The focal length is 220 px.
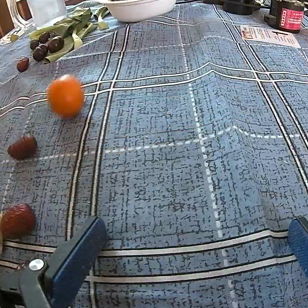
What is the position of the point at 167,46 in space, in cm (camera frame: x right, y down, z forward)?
(1.1, -12.8, 23.5)

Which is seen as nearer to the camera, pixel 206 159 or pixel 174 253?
pixel 174 253

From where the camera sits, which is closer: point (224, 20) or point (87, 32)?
point (224, 20)

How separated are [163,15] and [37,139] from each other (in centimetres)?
26.2

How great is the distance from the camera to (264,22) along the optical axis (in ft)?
0.909

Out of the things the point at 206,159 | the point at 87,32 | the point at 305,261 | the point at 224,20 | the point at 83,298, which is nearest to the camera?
the point at 305,261

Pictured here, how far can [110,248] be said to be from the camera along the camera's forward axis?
0.109 m

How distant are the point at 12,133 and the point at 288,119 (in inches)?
9.78

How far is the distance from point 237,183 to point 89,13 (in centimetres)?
39.6

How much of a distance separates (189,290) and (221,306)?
18 millimetres

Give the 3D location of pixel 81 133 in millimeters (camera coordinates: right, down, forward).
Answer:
(-58, -16, 165)

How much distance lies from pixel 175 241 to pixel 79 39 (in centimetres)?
29.8

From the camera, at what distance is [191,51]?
21.9 centimetres

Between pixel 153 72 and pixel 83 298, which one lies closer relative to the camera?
pixel 83 298

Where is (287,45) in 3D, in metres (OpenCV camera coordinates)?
(0.168, -0.148, 0.219)

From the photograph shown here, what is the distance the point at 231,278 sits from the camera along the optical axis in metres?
0.088

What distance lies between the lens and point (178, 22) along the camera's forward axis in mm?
280

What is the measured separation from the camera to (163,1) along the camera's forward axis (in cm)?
27.0

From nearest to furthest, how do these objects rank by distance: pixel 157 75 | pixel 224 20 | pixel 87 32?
pixel 157 75 < pixel 224 20 < pixel 87 32

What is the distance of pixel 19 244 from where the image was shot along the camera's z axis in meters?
0.116

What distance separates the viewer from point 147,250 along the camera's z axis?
0.104 m

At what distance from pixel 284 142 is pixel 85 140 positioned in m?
0.146

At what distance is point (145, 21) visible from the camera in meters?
0.279
